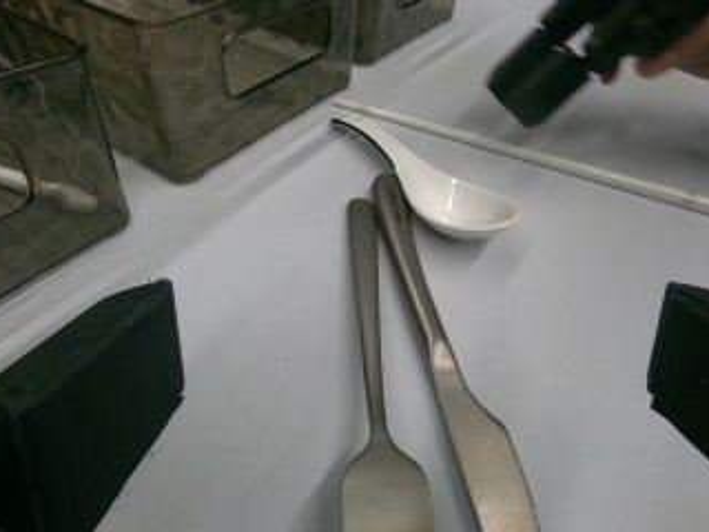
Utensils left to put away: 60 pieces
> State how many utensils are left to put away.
60 pieces
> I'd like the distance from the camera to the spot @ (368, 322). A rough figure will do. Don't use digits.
One hundred eighty-seven millimetres.
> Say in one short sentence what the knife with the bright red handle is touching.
The knife's handle is grey metal, not red, and it is touching the white spoon.
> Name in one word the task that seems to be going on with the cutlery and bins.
Sorting
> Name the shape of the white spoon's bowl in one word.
Oval
